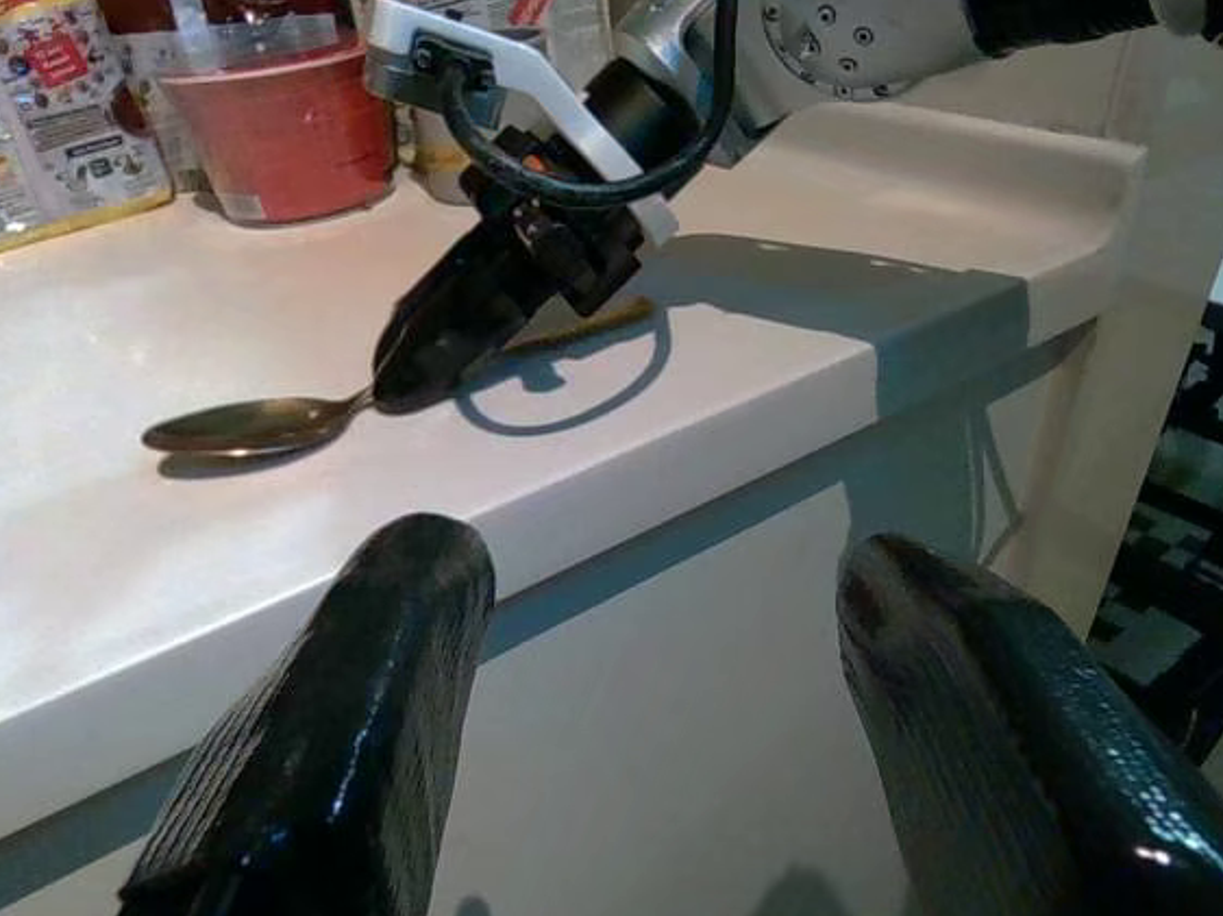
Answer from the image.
the red cup at pixel (292,135), width
Report lengths in mm. -> Width-wise, the red cup at pixel (292,135) comes in at 104 millimetres.
For this image, determine the depth of the red cup at pixel (292,135). Report lengths in mm. -> Seen from the camera, the red cup at pixel (292,135) lies at a depth of 474 millimetres.
